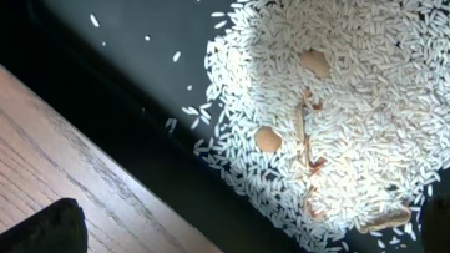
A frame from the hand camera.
the black tray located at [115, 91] camera range: 207mm
lateral correction for the black tray: 68mm to the left
